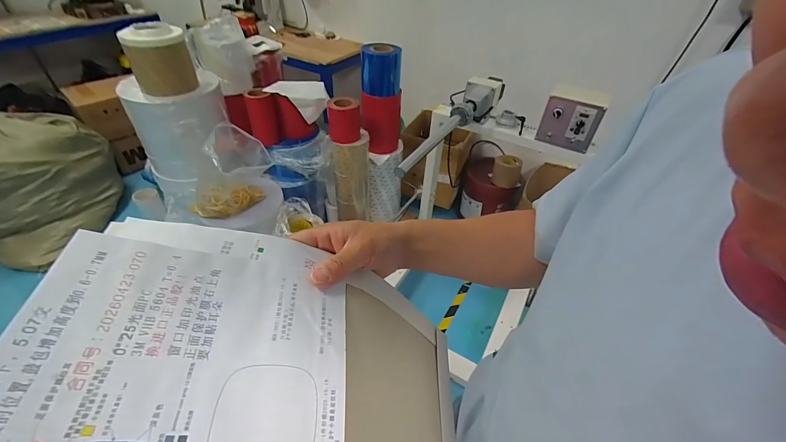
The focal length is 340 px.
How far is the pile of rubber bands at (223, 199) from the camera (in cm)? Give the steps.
Endpoints: (191, 205), (264, 198)
Real span ≈ 24.4 cm
Apparent span = √((264 − 191)² + (205 − 198)²) = 73 px
Distance = focal length × real span / apparent span = 340 × 24.4 / 73 = 113.6 cm
